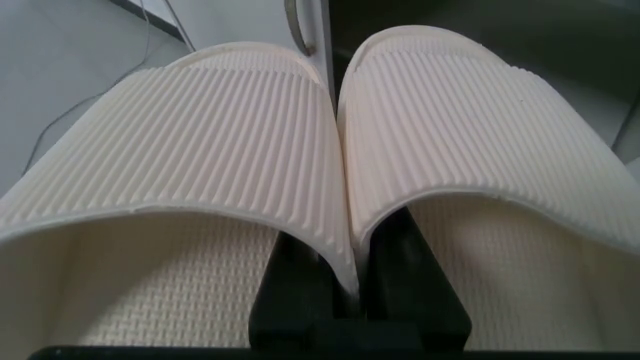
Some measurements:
Which is farther out, point [351, 17] or point [161, 26]? Answer in JSON. -> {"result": "point [161, 26]"}
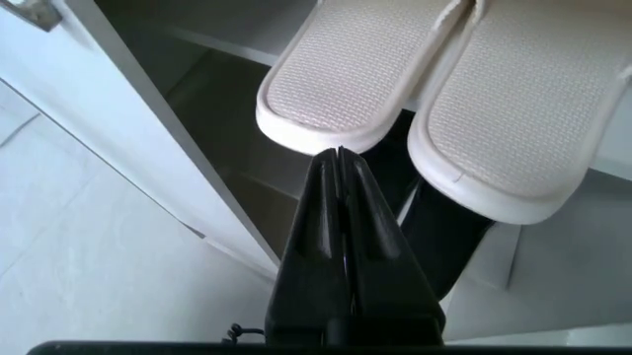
Which is farther out, point [68, 177] or point [132, 296]? Answer in JSON. -> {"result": "point [68, 177]"}
